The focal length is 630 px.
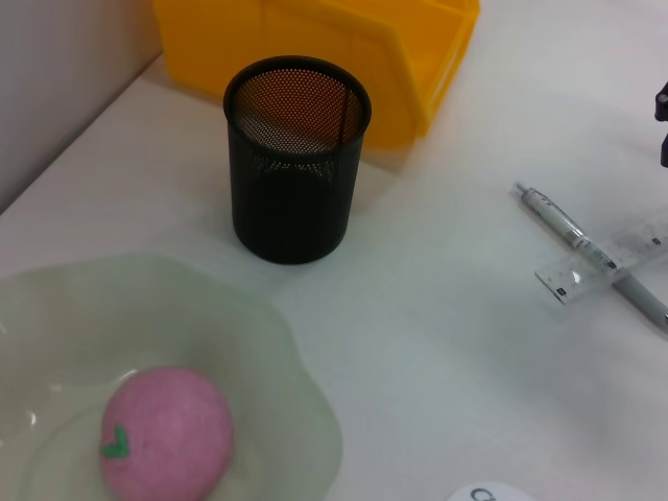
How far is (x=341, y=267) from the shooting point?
16.51 inches

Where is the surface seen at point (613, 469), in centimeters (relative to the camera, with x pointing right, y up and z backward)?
(15.9, -12.1, -35.7)

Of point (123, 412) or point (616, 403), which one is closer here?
point (123, 412)

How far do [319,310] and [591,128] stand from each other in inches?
11.19

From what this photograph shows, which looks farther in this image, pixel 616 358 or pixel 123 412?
pixel 616 358

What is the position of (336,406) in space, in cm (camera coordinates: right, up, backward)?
(0.6, -8.8, -36.4)

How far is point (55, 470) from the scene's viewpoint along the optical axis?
0.330 meters

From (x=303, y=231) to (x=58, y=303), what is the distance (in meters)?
0.143

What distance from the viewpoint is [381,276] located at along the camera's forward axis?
41.8 centimetres

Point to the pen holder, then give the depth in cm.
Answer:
(297, 158), 33.4 cm

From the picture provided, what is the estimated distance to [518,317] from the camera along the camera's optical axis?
40.9 centimetres

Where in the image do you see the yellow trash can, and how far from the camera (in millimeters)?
(313, 41), 413 millimeters

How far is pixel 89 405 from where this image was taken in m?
0.350

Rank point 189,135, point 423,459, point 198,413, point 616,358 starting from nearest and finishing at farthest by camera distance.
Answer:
point 198,413 → point 423,459 → point 616,358 → point 189,135

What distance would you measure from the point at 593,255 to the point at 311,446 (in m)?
0.239

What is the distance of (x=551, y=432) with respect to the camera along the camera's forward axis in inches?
14.43

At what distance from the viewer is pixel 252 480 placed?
333 millimetres

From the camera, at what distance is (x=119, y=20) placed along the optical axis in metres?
0.464

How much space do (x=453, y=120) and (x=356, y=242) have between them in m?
0.150
